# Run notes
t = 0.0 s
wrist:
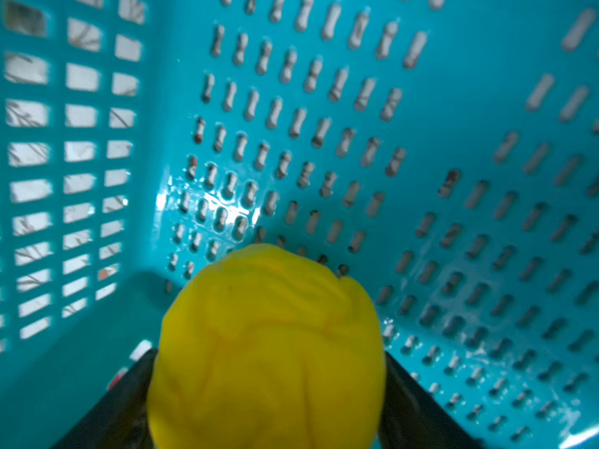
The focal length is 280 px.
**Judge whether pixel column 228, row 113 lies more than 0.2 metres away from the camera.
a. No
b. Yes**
a

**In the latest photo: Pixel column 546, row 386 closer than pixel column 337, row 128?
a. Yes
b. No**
b

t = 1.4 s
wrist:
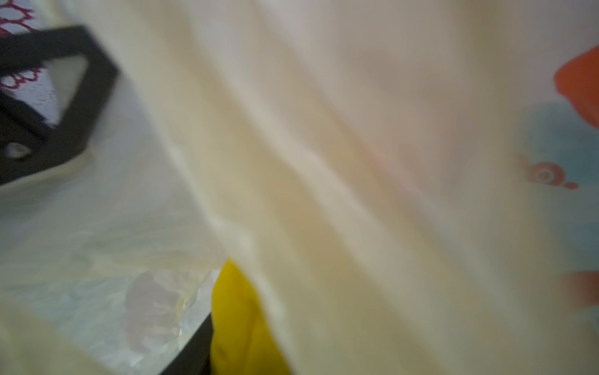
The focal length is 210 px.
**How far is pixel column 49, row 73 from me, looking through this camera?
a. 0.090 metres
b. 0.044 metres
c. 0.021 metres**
a

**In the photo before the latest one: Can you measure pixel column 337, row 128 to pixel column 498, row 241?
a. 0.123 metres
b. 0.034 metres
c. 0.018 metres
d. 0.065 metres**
d

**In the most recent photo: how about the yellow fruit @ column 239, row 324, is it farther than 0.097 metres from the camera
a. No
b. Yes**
a

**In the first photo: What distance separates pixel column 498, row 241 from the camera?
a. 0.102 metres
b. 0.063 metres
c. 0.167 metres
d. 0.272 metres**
a

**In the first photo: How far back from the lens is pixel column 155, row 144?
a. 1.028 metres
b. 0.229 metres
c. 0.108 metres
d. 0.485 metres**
c

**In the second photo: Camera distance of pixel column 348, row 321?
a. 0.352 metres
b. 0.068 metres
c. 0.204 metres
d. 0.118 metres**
d

